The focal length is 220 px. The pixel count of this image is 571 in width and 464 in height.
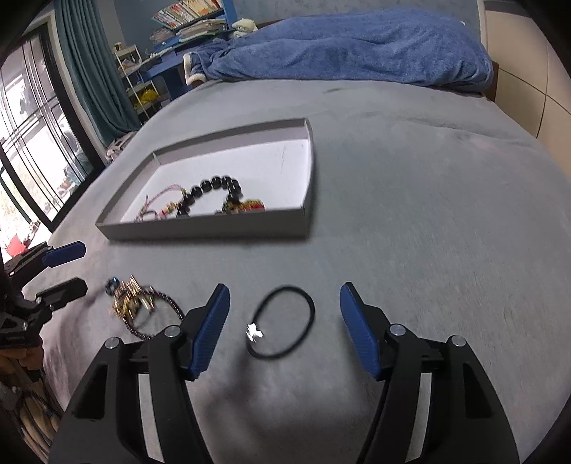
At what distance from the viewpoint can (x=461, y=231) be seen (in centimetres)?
16.4

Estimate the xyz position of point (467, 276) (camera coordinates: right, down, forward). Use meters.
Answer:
(0.157, 0.037, 0.135)

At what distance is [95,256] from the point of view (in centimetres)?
23.8

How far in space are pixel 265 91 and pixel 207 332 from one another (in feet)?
2.383

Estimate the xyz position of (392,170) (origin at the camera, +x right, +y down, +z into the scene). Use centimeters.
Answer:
(13.4, -7.7, 23.8)

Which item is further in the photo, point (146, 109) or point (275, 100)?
point (146, 109)

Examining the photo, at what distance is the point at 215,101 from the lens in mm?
643

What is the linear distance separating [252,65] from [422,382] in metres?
1.097

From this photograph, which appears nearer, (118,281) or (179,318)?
(179,318)

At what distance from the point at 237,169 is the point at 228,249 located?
0.441 feet

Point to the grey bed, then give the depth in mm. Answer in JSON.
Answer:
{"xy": [428, 178], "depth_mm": 218}

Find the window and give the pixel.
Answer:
[29, 143]

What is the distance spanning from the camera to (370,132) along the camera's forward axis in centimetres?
31.0

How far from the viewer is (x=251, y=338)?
5.67 inches

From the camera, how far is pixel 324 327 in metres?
0.141

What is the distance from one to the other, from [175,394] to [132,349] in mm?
36

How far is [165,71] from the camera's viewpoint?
3.723ft

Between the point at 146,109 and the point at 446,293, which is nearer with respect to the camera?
the point at 446,293

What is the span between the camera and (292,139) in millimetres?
309
